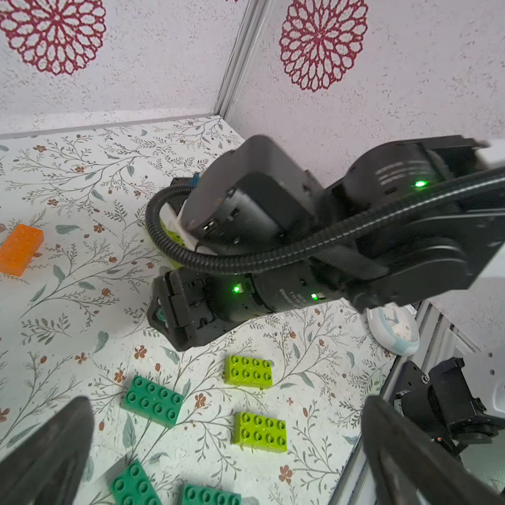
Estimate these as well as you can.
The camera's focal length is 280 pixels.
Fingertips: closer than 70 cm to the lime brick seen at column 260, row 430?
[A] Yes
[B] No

A

